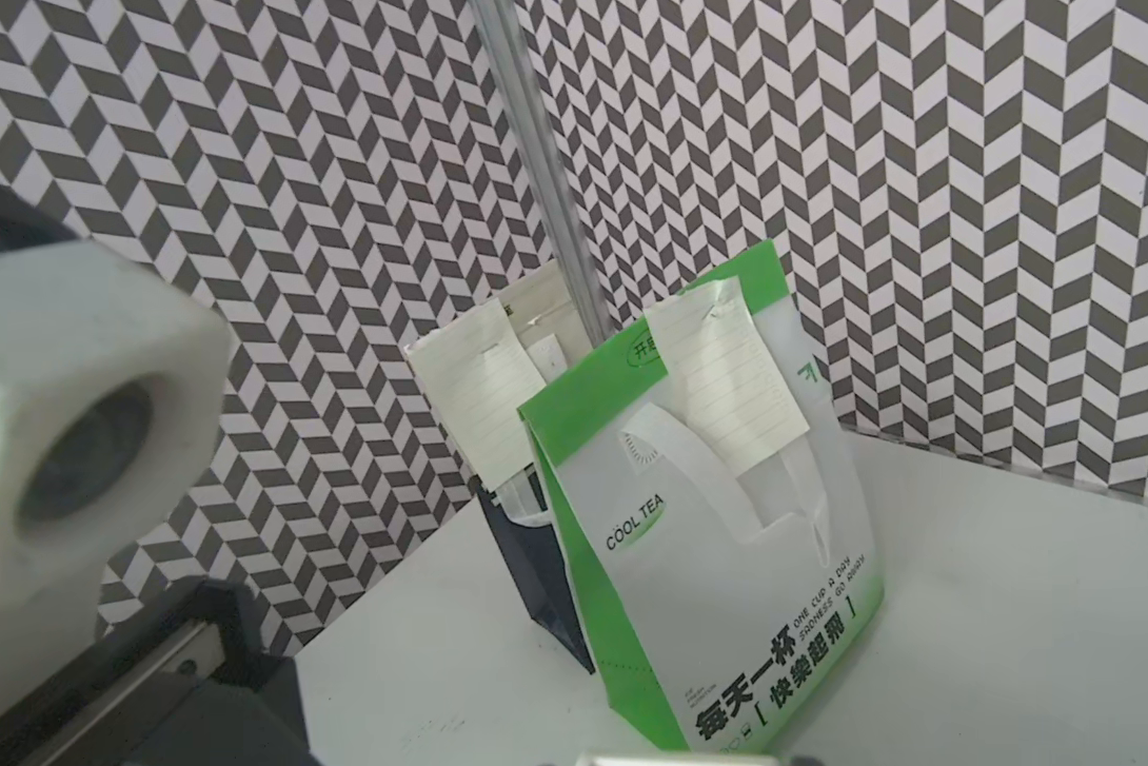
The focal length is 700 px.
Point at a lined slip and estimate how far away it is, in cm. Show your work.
Position in the image: (731, 392)
Edge pixels: (681, 294), (761, 459)
Apparent size = √((761 - 681)² + (459 - 294)²) = 183 px
True size ≈ 10.1 cm
Distance from the camera = focal length × true size / apparent size = 700 × 10.1 / 183 = 38.6 cm
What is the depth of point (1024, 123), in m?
0.456
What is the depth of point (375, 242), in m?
0.683
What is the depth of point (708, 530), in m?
0.405
